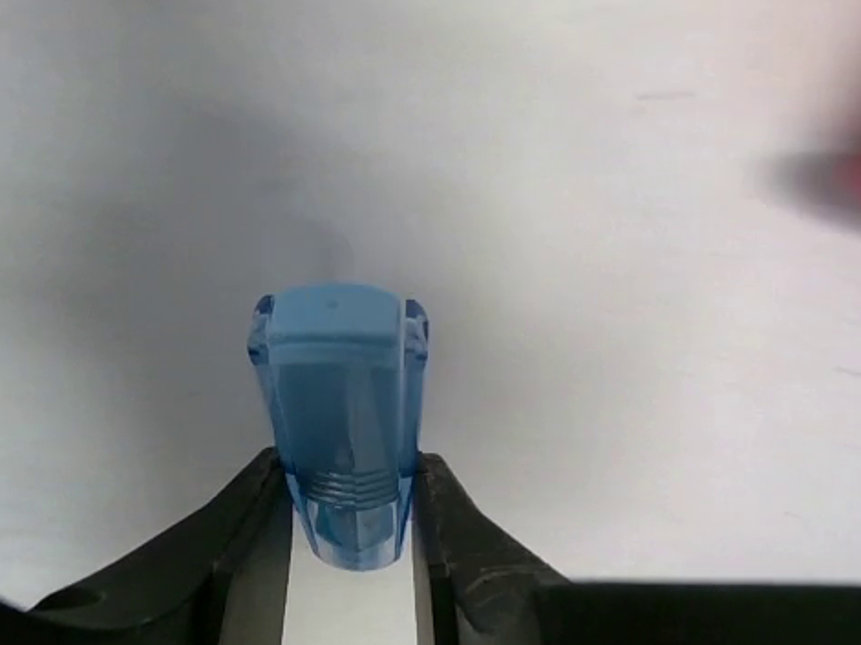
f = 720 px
Query: What's the minimum gripper opening that fits around the blue pen at (339, 351)? No need to be exact. Write numbers in words.
Result: three centimetres
Query: camera to the blue pen at (339, 351) distance pls
No need to be exact. Write numbers in words.
Result: eleven centimetres
